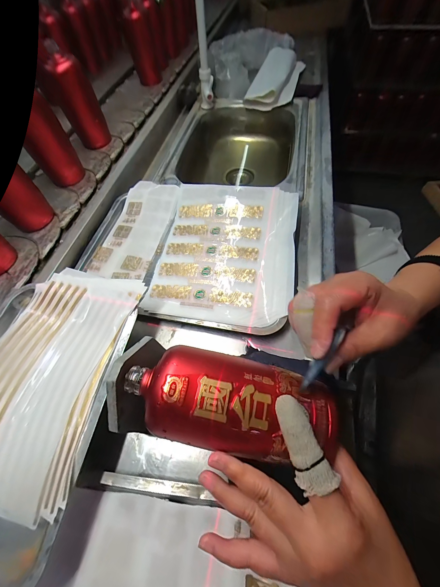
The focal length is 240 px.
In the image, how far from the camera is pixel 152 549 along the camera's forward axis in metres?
0.245

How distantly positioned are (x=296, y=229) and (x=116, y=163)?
0.467 meters

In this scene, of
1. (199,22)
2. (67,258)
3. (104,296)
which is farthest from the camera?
(199,22)

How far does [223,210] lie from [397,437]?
442 mm

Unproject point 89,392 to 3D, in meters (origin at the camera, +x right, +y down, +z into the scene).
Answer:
(-0.160, 0.121, 0.290)

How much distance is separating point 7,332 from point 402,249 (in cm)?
121.2

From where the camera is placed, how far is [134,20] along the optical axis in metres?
0.667

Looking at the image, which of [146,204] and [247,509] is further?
[146,204]

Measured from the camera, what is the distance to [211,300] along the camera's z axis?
387mm

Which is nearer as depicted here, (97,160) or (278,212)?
(278,212)

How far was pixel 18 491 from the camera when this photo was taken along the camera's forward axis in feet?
0.802

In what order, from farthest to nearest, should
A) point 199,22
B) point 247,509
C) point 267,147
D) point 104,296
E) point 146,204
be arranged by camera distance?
point 267,147 → point 199,22 → point 146,204 → point 104,296 → point 247,509

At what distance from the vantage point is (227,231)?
47.1 centimetres

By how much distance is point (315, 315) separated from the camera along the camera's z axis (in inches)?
7.46

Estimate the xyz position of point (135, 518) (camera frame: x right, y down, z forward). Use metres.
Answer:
(-0.093, 0.247, 0.259)

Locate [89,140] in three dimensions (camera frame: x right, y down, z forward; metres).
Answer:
(-0.341, -0.399, 0.617)

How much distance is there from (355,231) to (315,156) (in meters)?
0.737

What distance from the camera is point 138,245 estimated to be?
473 millimetres

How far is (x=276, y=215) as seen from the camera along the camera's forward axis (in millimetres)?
469

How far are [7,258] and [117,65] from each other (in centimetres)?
103.9

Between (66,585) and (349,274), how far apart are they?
0.412 m

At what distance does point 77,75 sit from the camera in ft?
1.669
